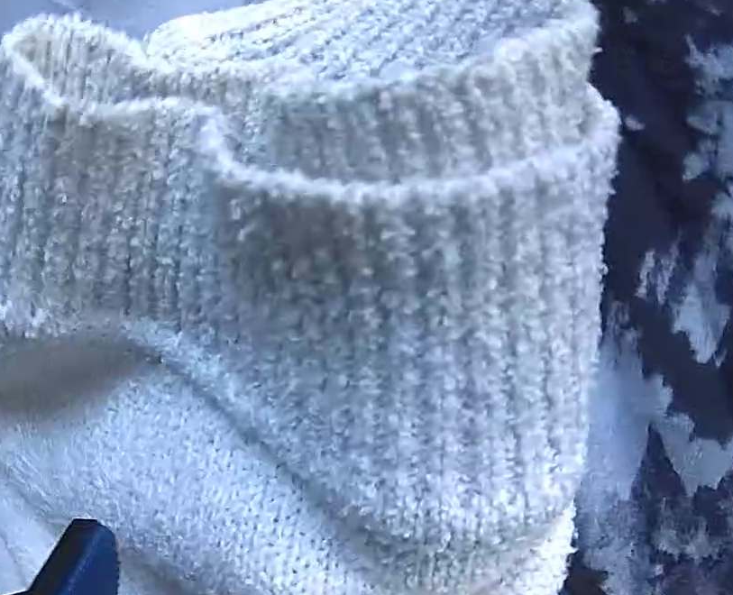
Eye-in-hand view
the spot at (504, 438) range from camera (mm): 67
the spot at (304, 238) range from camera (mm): 64
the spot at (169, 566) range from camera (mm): 86
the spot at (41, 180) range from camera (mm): 77
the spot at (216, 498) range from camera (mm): 81
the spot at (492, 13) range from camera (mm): 69
